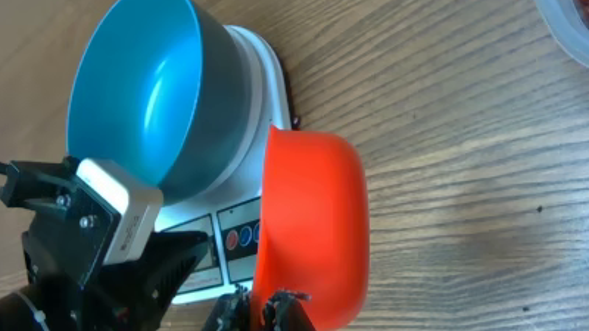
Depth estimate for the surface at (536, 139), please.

~26.0 centimetres

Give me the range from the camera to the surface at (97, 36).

~37.2 centimetres

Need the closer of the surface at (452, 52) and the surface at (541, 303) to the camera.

the surface at (541, 303)

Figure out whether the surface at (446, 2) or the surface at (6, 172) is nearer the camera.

the surface at (6, 172)

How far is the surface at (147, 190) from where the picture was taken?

~23.0 centimetres

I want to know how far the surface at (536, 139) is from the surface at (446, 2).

~10.5 centimetres

